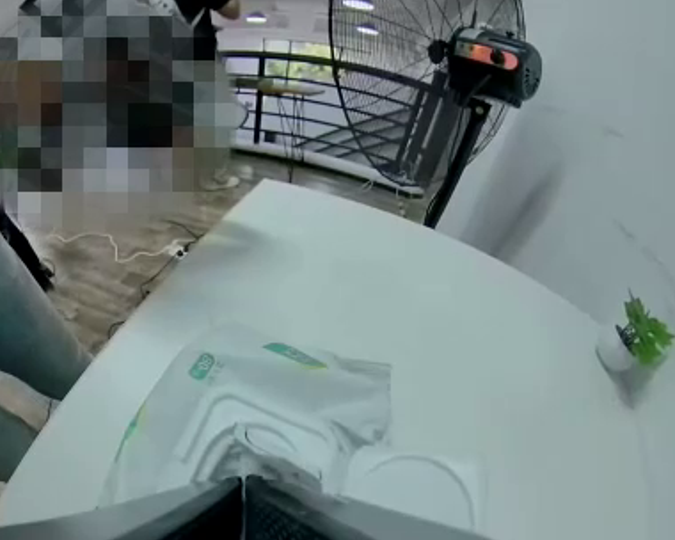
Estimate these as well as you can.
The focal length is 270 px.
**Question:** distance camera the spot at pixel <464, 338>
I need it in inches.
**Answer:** 9.3 inches

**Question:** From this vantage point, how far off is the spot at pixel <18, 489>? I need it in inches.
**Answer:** 1.6 inches

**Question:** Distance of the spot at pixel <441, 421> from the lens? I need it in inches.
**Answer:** 6.5 inches

